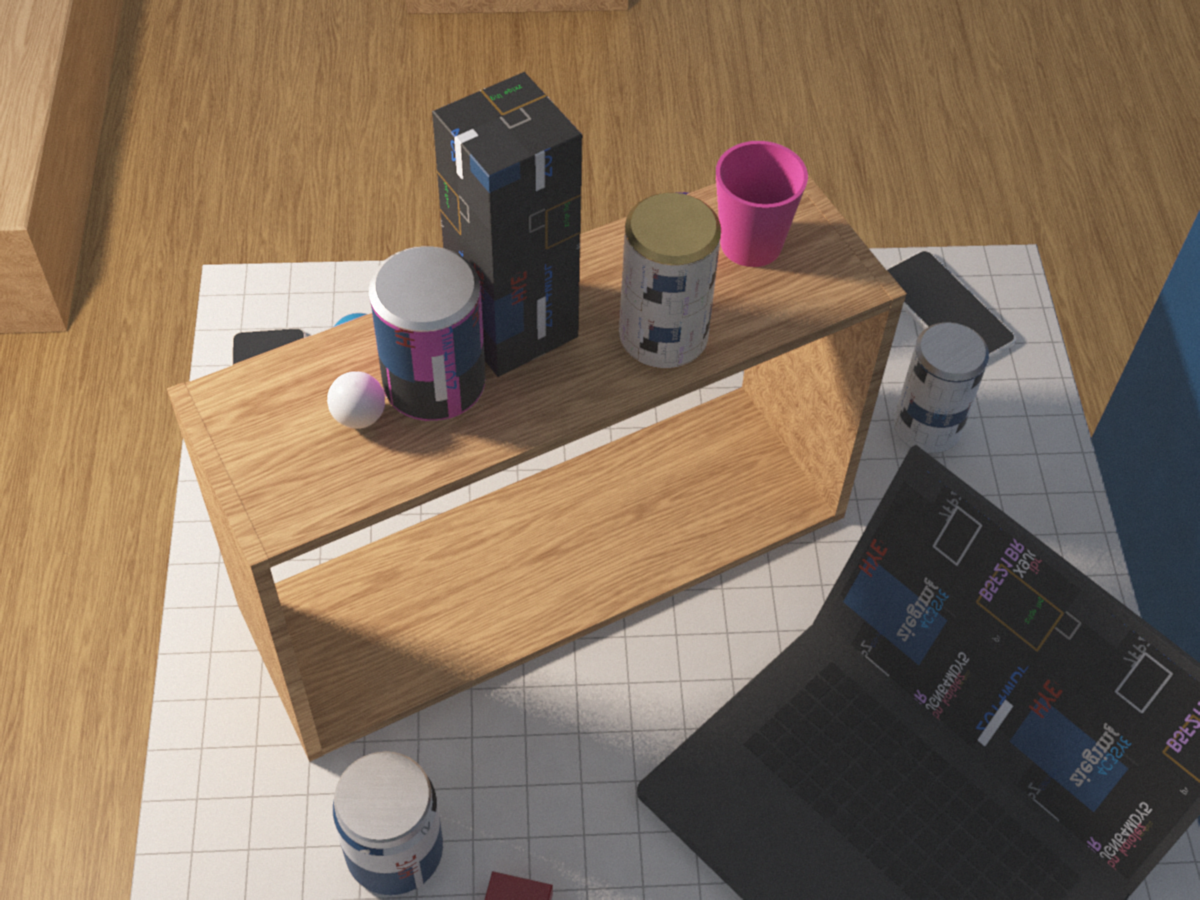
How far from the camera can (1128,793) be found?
1.24 meters

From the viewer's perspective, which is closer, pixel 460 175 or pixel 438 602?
pixel 460 175

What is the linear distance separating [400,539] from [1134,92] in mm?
1962

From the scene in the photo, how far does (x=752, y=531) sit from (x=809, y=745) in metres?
0.21

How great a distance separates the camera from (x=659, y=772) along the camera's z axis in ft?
4.33

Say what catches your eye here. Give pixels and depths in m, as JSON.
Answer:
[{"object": "box", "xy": [514, 214], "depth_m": 1.040}, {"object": "can", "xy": [429, 332], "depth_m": 1.056}]

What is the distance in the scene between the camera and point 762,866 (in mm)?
1277

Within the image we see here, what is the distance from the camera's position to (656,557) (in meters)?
1.44

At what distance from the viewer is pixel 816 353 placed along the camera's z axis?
137.2 centimetres

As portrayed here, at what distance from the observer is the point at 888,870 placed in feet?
4.19

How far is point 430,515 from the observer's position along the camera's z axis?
1472 millimetres

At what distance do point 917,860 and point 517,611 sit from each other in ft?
1.29

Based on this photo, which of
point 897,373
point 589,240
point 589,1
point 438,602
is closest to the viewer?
point 589,240

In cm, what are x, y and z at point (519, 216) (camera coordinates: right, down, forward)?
(-5.2, -15.2, 104.4)

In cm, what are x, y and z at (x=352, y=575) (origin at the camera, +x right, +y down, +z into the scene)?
(-21.9, 11.1, 141.9)

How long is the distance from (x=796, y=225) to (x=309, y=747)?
0.57 meters

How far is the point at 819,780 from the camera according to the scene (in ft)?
4.33

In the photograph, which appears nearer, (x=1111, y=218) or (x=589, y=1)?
(x=1111, y=218)
